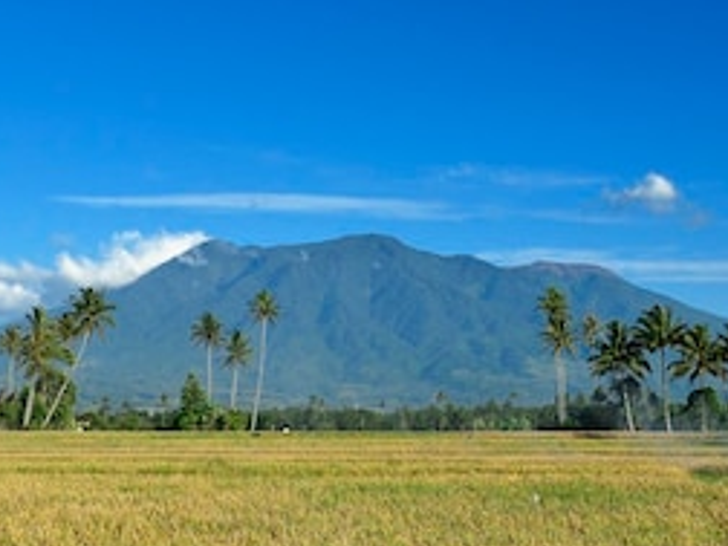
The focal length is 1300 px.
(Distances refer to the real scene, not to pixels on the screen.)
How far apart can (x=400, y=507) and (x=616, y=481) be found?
401 inches

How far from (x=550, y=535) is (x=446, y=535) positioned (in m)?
1.20

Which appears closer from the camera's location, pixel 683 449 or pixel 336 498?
pixel 336 498

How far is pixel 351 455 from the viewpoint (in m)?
49.5

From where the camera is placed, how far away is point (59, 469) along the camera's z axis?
3810 cm

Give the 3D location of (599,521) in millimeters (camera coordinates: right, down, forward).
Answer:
(3165, 3339, 17461)

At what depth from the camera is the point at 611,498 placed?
23.4m

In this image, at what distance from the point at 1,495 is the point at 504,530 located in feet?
40.3

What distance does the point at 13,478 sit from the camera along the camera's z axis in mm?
32770

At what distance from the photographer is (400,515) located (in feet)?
62.0

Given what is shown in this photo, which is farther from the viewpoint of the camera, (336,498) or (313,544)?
(336,498)

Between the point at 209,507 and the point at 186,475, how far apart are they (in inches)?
522

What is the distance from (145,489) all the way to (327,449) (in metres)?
30.4

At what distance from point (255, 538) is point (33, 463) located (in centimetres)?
2886

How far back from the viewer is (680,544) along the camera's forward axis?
1364cm

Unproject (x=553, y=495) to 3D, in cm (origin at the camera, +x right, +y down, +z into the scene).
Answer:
(360, 424, 2475)

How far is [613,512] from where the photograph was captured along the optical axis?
757 inches

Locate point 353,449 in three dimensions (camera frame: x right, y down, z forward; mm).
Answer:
(-425, 7719, 57112)

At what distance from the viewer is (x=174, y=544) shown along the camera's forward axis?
1442cm

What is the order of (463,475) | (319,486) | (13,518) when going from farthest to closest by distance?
1. (463,475)
2. (319,486)
3. (13,518)

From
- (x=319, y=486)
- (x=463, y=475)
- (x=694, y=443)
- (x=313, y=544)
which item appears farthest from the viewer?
(x=694, y=443)

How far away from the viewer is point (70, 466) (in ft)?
130

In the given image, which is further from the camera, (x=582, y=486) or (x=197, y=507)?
(x=582, y=486)
